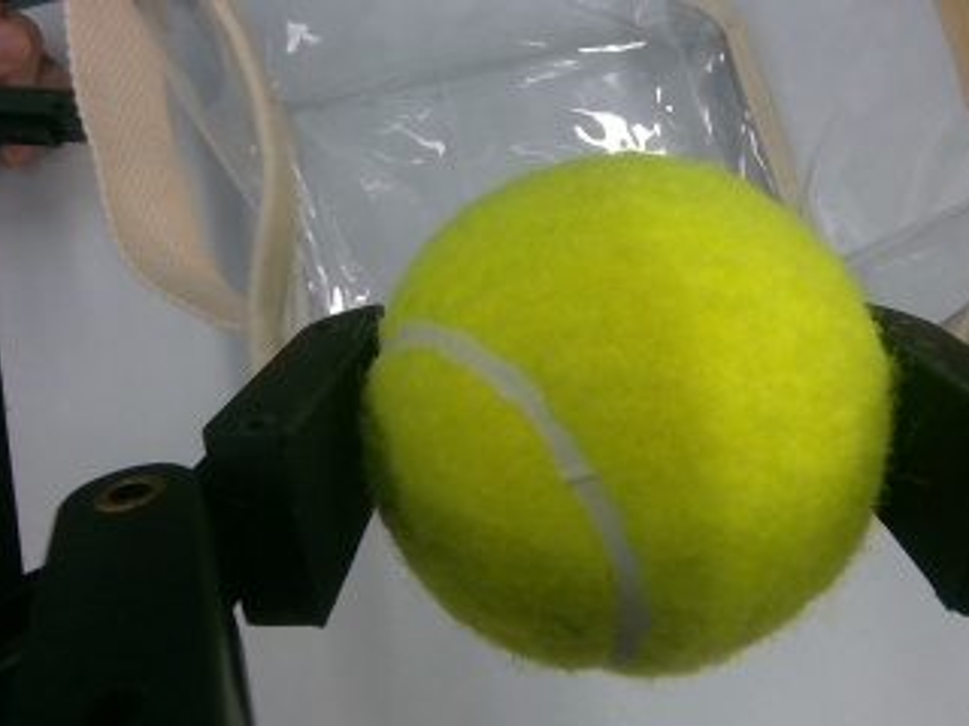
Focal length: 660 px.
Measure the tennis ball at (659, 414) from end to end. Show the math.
Actual size ≈ 6.6 cm
Endpoints: (367, 414), (888, 414)
Apparent size = 888 - 367 = 521 px
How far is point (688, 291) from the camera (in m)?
0.07
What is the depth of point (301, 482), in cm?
7.1
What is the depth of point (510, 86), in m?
0.34
